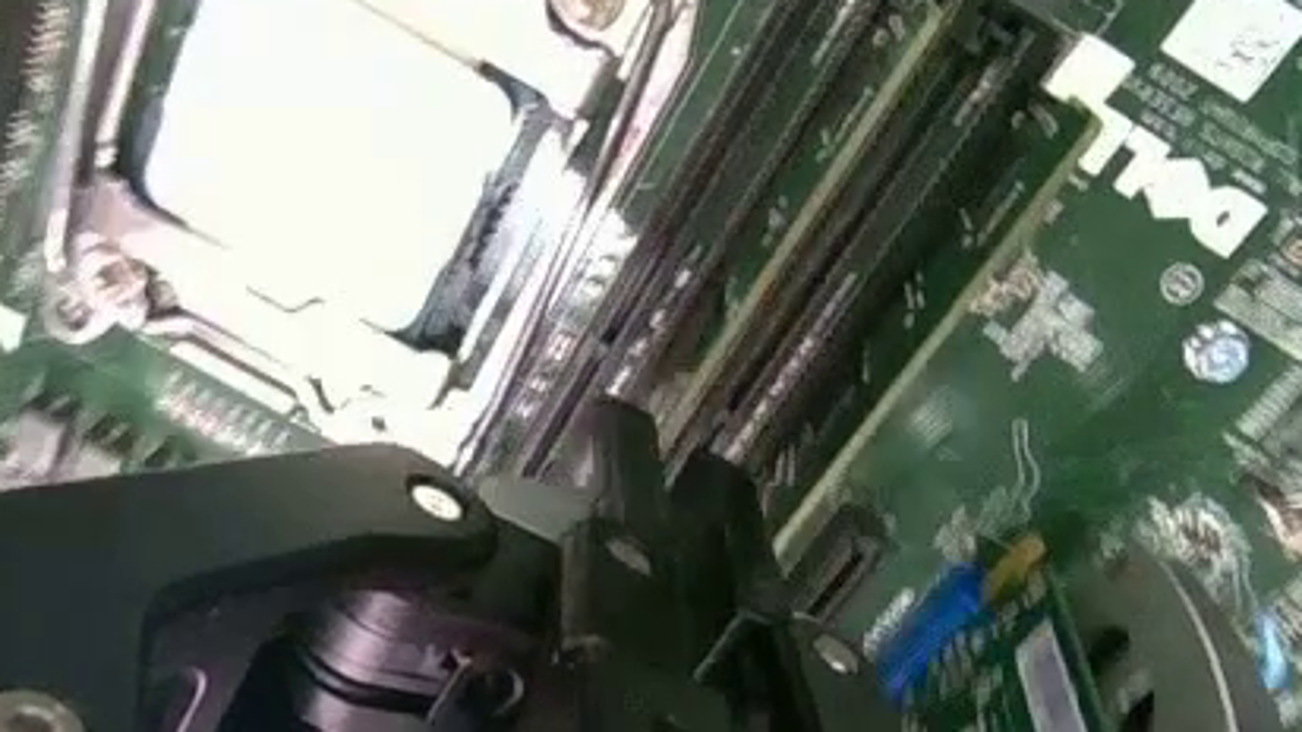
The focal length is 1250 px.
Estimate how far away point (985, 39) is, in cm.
15.0
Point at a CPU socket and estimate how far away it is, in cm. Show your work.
Location: (379, 74)
Endpoints: (80, 59), (624, 182)
Size in the image = √((624 − 80)² + (182 − 59)²) = 558 px
True size ≈ 7.8 cm
Distance from the camera = focal length × true size / size in the image = 1250 × 7.8 / 558 = 17.5 cm
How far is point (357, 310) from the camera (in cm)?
18.3
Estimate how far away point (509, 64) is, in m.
0.162
